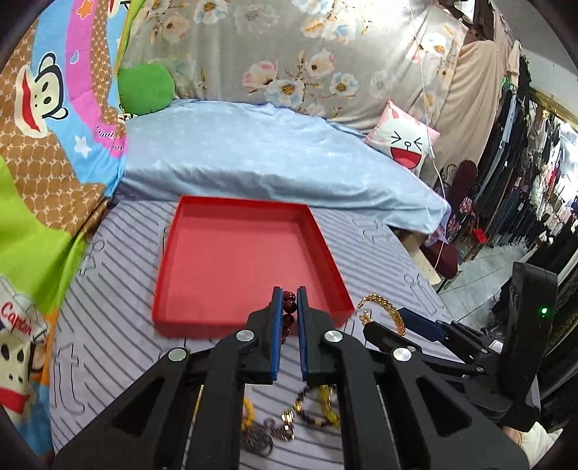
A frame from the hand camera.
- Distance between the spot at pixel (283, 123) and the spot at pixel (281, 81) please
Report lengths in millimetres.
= 309
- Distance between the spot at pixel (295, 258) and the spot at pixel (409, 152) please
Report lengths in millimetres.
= 1058
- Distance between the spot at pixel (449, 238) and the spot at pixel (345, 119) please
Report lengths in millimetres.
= 1112
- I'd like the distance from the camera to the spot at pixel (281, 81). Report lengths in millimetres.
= 1000
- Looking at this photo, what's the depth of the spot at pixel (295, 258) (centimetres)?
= 37.9
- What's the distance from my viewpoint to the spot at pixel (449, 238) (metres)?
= 1.314
